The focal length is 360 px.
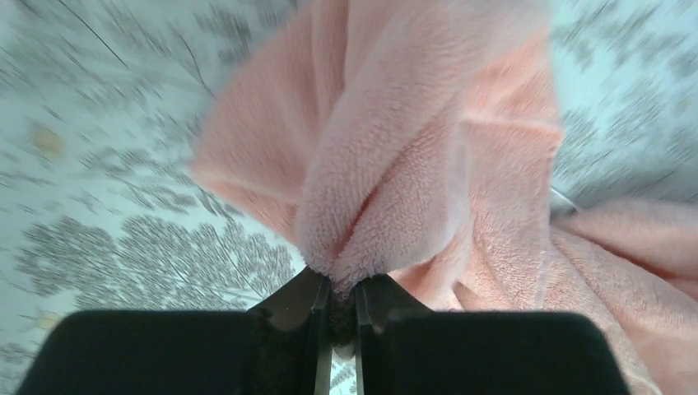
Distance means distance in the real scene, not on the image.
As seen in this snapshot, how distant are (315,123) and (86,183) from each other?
0.126 metres

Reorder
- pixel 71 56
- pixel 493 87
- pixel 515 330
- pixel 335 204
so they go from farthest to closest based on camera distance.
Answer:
pixel 493 87, pixel 71 56, pixel 335 204, pixel 515 330

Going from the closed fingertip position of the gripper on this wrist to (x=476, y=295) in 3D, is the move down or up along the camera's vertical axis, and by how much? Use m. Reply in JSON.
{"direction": "down", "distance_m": 0.042}

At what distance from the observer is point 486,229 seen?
0.726 feet

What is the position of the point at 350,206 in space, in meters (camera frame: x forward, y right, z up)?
(0.111, 0.000, -0.002)

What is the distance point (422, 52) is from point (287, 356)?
4.41 inches

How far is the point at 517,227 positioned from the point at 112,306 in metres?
0.260

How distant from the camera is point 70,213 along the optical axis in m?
0.191

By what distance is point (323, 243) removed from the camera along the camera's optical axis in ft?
0.355

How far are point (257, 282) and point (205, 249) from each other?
0.040m

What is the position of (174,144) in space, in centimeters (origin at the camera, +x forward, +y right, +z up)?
(18.6, -9.3, 3.0)

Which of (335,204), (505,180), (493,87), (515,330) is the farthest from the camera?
(505,180)

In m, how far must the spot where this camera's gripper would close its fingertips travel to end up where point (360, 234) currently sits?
0.041

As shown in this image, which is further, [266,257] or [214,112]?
[266,257]

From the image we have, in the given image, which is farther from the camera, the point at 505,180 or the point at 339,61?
the point at 505,180

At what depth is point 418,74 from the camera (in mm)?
123

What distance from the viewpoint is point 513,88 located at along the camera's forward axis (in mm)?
202

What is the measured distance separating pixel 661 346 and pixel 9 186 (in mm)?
412

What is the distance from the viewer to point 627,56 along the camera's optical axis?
21.3 centimetres

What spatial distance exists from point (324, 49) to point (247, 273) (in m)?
0.143

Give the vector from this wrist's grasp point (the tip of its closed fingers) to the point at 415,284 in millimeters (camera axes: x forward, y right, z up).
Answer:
(44, 38, -26)

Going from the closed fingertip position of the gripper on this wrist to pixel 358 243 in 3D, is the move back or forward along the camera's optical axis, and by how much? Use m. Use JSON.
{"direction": "back", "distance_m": 0.041}

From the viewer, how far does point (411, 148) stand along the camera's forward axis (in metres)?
0.122

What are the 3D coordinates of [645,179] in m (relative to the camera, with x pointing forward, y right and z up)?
(0.256, 0.216, 0.015)

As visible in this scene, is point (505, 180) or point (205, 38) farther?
point (505, 180)

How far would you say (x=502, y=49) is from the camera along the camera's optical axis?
0.184m

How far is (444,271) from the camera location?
19.8 cm
